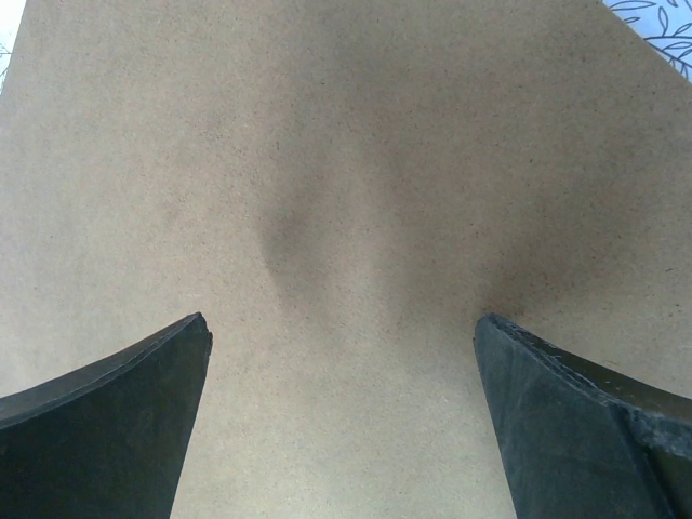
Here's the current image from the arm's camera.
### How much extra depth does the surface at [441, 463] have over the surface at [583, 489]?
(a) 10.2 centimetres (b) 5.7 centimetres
a

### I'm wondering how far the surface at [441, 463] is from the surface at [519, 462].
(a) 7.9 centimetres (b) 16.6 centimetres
a

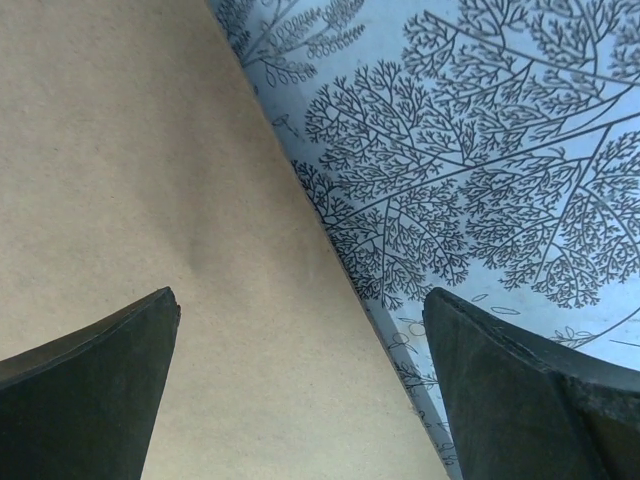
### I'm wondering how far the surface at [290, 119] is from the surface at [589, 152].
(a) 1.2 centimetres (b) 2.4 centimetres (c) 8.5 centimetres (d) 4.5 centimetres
c

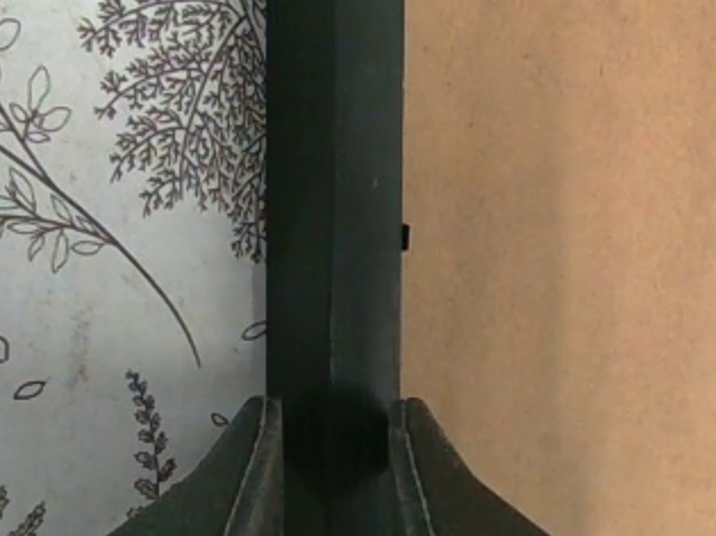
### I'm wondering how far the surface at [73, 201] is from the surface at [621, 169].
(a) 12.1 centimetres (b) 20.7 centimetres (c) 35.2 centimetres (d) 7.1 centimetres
a

